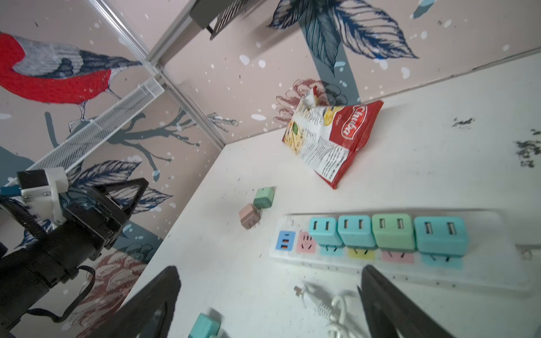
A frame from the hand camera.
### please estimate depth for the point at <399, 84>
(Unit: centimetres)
49.4

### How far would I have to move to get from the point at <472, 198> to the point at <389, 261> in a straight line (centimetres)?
14.6

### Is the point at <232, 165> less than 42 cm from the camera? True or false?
false

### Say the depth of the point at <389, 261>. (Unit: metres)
0.238

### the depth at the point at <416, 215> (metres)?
0.281

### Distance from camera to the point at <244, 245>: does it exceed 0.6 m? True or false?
false

